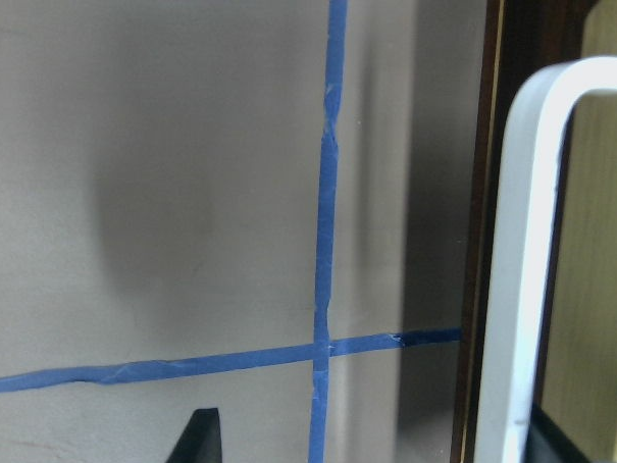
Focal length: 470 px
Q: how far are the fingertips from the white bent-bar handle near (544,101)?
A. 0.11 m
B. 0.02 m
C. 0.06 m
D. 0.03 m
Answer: A
